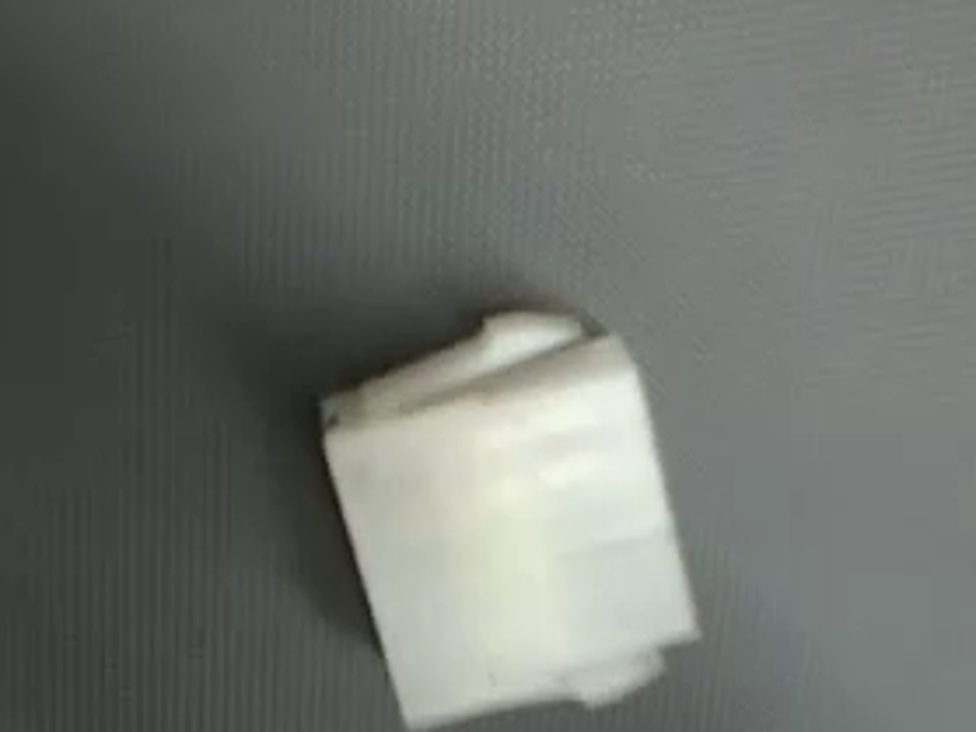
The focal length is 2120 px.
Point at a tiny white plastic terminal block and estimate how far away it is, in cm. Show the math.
Location: (494, 471)
Edges: (462, 345), (563, 699)
Span in pixels = sqrt((563 - 462)^2 + (699 - 345)^2) = 368 px
Real span ≈ 2.9 cm
Depth = focal length * real span / span in pixels = 2120 * 2.9 / 368 = 16.7 cm
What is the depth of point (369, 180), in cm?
17.7
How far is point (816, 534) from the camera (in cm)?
19.0
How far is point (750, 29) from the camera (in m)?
0.176
